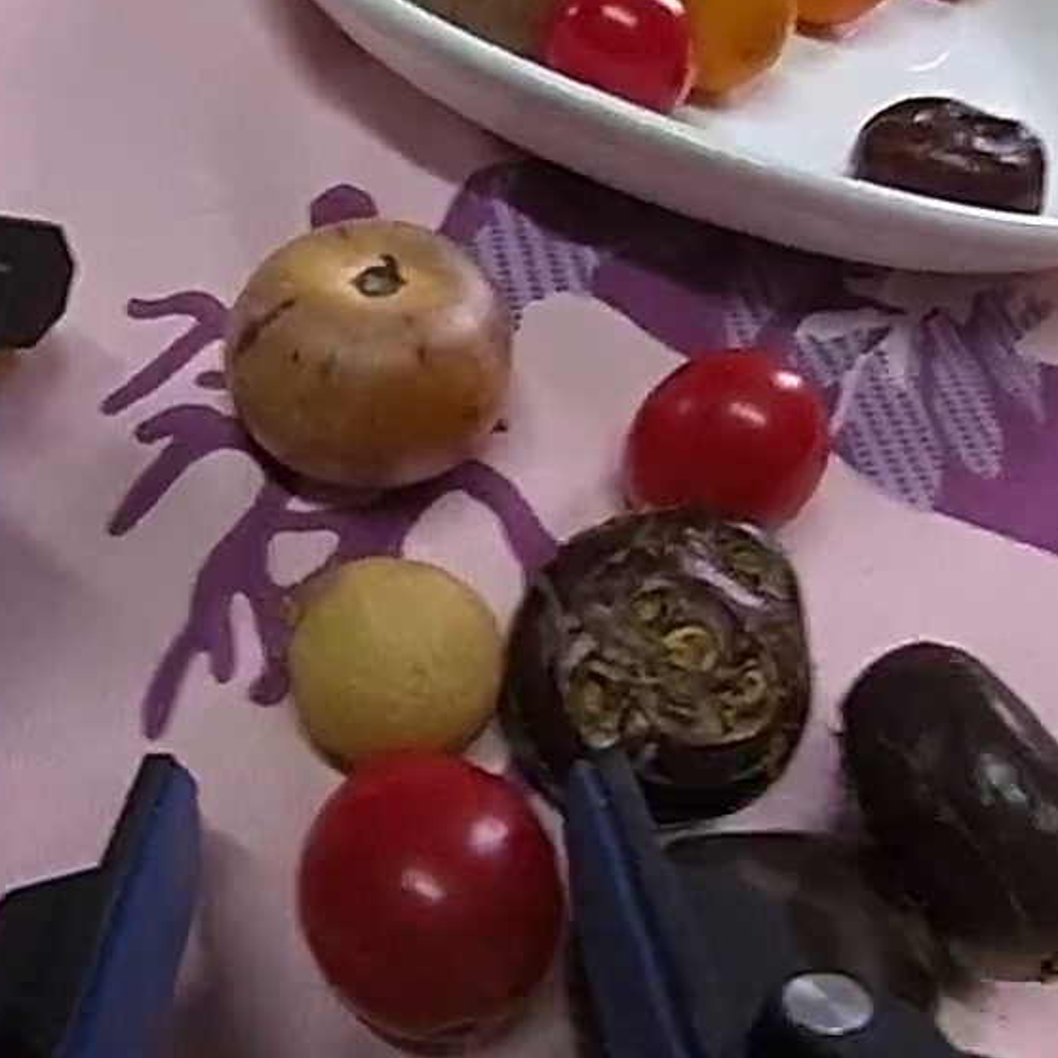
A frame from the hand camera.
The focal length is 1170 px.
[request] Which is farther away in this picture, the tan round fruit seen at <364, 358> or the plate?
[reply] the plate
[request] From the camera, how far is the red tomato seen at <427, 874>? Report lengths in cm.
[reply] 11.6 centimetres
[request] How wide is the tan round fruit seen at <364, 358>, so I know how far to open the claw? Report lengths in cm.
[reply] 3.9 centimetres
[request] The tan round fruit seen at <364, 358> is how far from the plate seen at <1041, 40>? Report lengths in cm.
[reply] 26.3 centimetres
